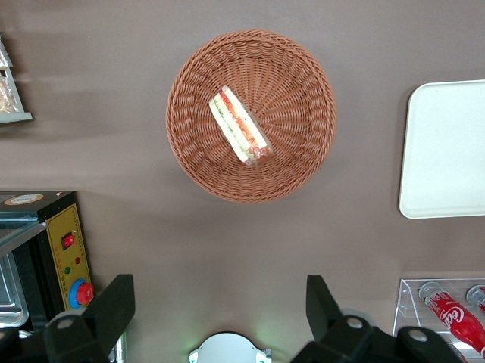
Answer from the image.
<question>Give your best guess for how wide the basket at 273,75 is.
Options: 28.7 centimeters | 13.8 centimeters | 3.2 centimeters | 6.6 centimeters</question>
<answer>28.7 centimeters</answer>
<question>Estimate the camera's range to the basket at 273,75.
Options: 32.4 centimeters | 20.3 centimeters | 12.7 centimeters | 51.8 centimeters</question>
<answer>51.8 centimeters</answer>
